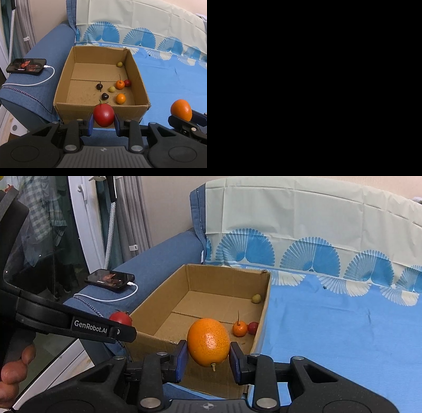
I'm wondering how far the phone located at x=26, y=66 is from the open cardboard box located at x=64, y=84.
About 15.8 cm
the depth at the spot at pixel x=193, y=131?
About 9.3 cm
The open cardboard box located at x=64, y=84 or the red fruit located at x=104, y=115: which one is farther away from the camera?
The open cardboard box
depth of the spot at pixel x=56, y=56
About 44.4 cm
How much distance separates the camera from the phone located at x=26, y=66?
About 32.0 cm
